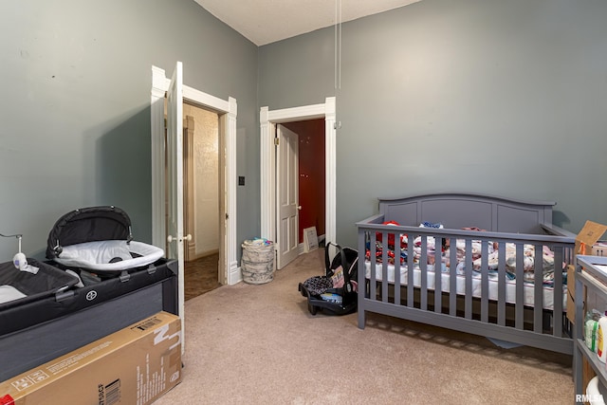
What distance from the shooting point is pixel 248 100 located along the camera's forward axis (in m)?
3.40

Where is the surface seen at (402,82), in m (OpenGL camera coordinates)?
(1.03, 1.25, -2.82)

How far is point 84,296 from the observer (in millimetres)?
1184

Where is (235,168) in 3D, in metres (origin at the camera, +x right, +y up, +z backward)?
(-0.79, 0.40, -3.17)

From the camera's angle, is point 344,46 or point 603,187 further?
point 344,46

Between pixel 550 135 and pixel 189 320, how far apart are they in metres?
3.43

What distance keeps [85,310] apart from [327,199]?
7.99 ft

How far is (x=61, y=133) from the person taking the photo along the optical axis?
1715 mm

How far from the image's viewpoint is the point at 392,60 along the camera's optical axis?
9.37 ft

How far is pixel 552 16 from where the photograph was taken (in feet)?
7.46

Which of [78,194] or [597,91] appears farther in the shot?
[597,91]

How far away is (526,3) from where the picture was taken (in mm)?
2338

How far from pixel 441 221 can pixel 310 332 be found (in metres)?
1.62

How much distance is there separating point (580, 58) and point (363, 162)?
1.93m

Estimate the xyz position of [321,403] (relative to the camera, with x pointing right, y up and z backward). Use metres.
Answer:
(0.09, -1.02, -1.38)

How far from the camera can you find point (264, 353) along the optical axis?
1807 mm

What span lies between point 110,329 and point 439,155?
288 cm

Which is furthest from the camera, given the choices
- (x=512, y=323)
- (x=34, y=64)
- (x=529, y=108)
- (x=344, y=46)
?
(x=344, y=46)

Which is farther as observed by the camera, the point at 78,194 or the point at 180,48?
the point at 180,48

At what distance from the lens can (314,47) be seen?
323 centimetres

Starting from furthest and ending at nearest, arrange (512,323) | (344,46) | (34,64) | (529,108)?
1. (344,46)
2. (529,108)
3. (512,323)
4. (34,64)

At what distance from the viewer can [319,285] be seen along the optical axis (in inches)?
101

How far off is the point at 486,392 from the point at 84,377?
1918 mm
